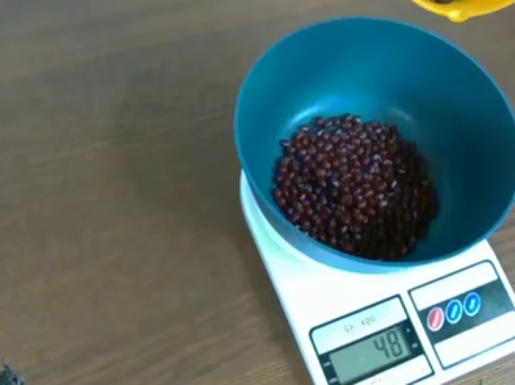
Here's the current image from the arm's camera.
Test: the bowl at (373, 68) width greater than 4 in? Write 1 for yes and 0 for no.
1
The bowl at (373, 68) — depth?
The depth is 352 mm.
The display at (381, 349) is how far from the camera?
I'd say 326 mm.
